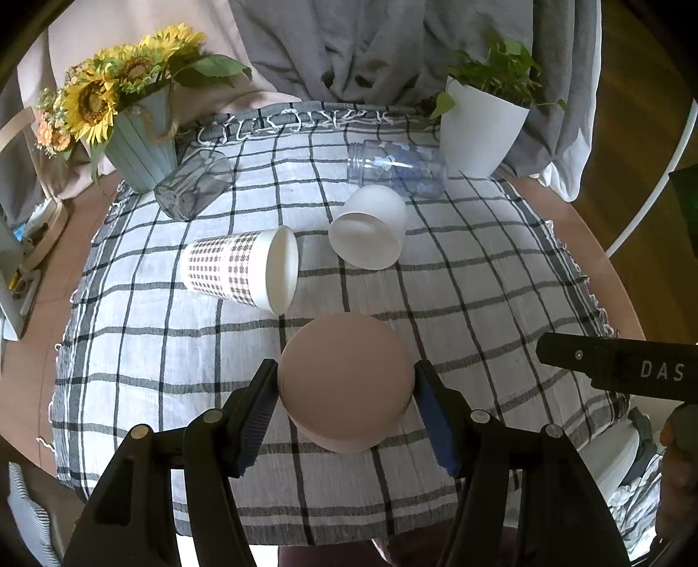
How far from the sunflower pot near (139, 143) is the white cup near (371, 227)?
(1) 360 mm
(2) 643 mm
(3) 1149 mm
(4) 2053 mm
1
How far from the houndstooth paper cup near (244, 271) is the pink-beige cup near (344, 380)?
(1) 67 mm
(2) 124 mm
2
How far from the white plant pot near (479, 131) is pixel (230, 369)?
(1) 296 mm
(2) 658 mm
(3) 441 mm
3
How far from pixel (141, 374) is pixel (332, 125)?
(1) 131 mm
(2) 253 mm
(3) 68 mm
(4) 488 mm
4
